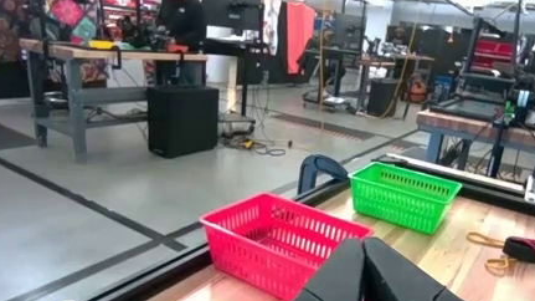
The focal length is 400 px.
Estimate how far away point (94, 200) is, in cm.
251.9
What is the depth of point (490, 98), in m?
2.129
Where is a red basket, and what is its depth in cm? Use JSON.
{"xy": [279, 259], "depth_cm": 36.7}
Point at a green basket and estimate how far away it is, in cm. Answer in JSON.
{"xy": [401, 195], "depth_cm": 57.0}
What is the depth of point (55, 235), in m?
2.086
